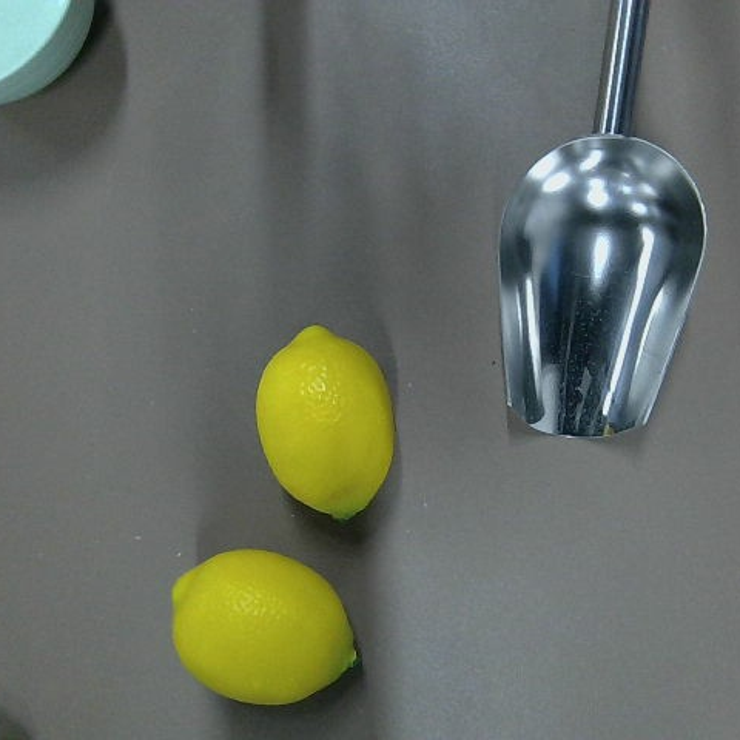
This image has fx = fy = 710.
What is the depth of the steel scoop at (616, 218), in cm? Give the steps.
Physical size ≈ 9.5 cm
Endpoints: (505, 209), (706, 226)
Apparent size = √((706 − 505)² + (226 − 209)²) = 202 px
Depth = focal length × physical size ÷ apparent size = 710 × 9.5 ÷ 202 = 33.4 cm
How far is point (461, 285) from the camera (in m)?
0.382
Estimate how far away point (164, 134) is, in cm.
39.4
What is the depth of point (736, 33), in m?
0.379
